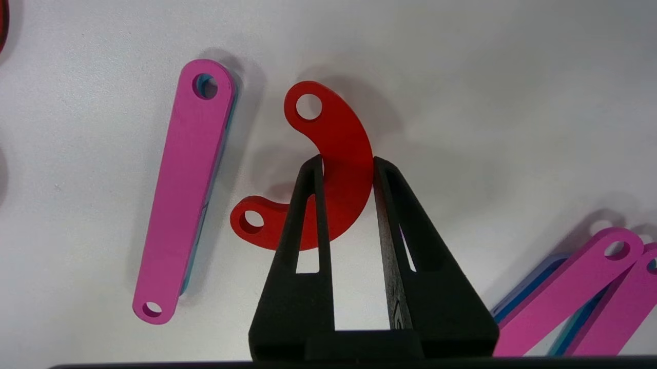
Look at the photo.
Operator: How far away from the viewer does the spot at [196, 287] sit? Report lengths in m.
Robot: 0.169
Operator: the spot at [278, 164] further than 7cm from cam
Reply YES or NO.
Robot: YES
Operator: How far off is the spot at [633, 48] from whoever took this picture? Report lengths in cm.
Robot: 12.0
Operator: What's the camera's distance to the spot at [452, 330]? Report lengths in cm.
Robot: 6.6
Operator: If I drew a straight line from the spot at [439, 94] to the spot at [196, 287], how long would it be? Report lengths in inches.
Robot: 5.8
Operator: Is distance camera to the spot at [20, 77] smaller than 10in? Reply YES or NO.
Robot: YES
